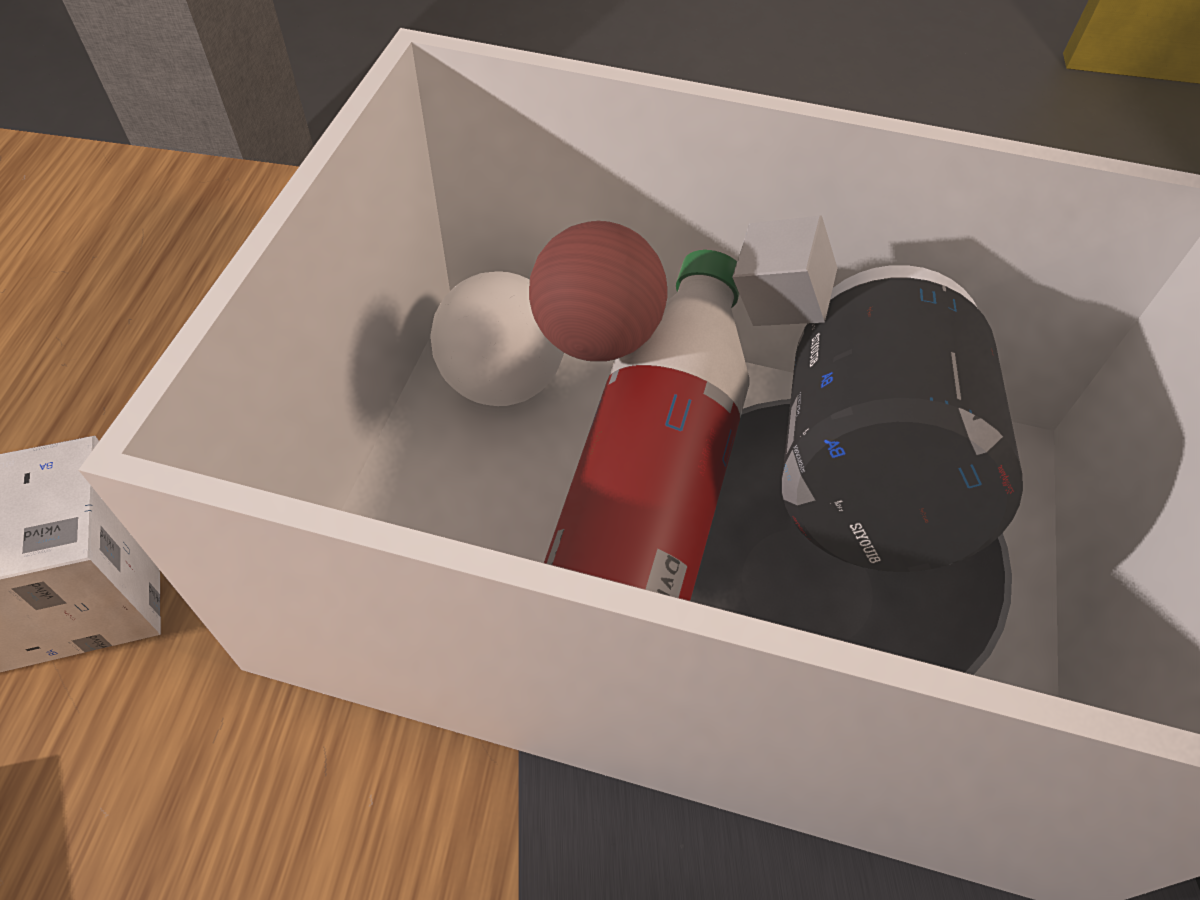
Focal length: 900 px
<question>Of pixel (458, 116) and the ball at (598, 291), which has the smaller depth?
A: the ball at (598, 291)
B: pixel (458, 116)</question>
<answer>A: the ball at (598, 291)</answer>
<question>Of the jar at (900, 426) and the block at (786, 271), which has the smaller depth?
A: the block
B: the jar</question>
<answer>B: the jar</answer>
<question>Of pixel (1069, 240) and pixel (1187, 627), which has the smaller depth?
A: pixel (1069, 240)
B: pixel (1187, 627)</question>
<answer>B: pixel (1187, 627)</answer>
